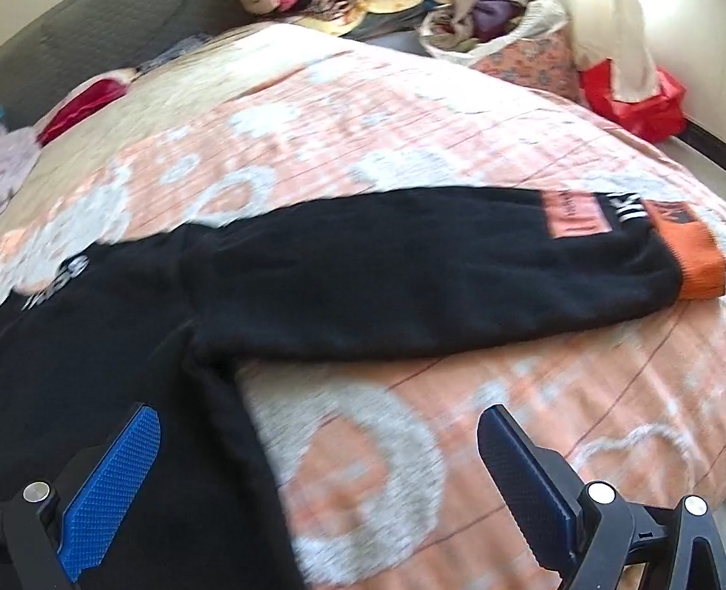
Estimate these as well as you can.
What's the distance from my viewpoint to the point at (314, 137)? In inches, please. 15.6 inches.
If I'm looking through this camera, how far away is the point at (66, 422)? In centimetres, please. 20.4 centimetres.
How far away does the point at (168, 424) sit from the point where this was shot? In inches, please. 7.4 inches.
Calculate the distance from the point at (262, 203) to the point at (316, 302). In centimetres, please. 14.7 centimetres.
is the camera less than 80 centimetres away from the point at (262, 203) Yes.
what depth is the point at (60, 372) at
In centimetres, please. 23.6 centimetres.
